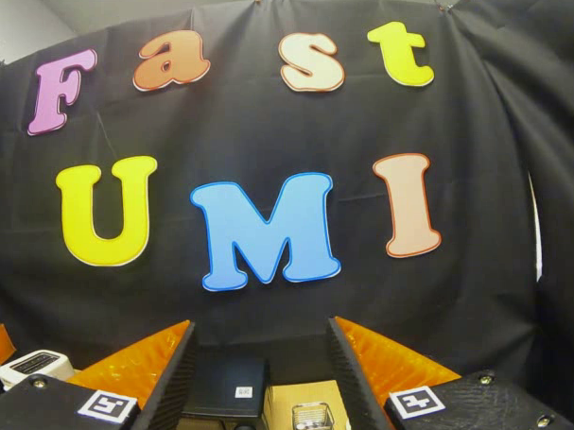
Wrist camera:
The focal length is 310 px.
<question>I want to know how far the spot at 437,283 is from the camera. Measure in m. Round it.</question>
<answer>0.73 meters</answer>
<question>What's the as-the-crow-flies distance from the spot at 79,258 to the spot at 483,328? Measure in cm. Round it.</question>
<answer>117 centimeters</answer>
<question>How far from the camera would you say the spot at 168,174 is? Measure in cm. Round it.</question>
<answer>70 centimeters</answer>
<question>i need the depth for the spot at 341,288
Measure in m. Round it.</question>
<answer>0.72 meters</answer>
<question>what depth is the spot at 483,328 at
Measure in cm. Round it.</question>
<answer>70 centimeters</answer>
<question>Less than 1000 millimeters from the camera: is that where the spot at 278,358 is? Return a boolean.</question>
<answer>true</answer>
